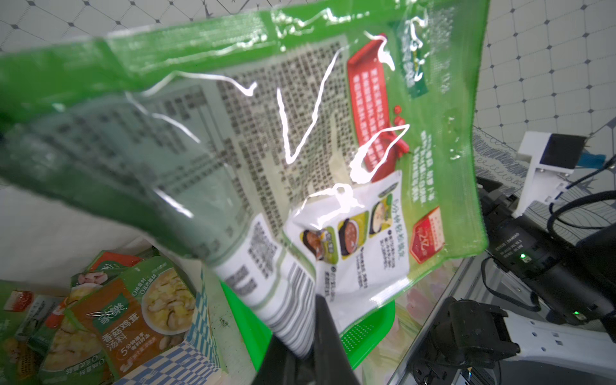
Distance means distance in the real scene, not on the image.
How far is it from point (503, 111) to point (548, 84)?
2.95 inches

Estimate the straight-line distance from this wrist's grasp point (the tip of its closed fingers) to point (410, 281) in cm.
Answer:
6.0

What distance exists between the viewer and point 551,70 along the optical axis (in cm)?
40.4

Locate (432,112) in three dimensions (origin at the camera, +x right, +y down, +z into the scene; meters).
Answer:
(0.059, -0.033, 0.099)

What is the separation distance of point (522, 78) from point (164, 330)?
0.79 meters

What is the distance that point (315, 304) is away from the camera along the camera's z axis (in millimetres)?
86

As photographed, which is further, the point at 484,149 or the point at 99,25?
the point at 484,149

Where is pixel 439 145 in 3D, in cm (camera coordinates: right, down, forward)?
(6.6, -1.9, 10.4)

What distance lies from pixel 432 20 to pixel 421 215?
8.0 cm

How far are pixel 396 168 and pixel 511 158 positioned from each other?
0.59m

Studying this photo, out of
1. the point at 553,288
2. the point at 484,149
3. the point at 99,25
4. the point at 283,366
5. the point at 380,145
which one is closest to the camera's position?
the point at 283,366

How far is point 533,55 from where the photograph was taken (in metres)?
0.41

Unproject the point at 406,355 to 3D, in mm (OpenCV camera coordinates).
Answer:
(208, 318, 435)

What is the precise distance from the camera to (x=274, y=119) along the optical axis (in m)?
0.07

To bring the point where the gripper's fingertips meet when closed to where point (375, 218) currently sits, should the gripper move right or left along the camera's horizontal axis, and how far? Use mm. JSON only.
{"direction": "right", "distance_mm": 32}

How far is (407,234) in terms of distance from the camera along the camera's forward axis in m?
0.11

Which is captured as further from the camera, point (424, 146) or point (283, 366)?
point (424, 146)

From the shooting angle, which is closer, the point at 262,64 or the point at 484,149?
the point at 262,64

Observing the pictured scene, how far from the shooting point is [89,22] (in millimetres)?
388

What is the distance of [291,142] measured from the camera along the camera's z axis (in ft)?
0.24

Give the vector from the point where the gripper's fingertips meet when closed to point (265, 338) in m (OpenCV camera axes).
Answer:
(-0.065, 0.189, 0.271)

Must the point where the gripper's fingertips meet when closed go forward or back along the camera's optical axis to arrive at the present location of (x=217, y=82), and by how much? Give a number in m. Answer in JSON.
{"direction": "back", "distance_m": 0.040}

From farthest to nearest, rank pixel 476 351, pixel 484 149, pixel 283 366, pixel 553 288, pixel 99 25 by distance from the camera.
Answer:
1. pixel 484 149
2. pixel 99 25
3. pixel 476 351
4. pixel 553 288
5. pixel 283 366

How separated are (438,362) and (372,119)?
1.733 feet

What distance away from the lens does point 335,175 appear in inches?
3.45

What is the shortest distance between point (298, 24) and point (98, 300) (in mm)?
444

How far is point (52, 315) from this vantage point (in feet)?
1.01
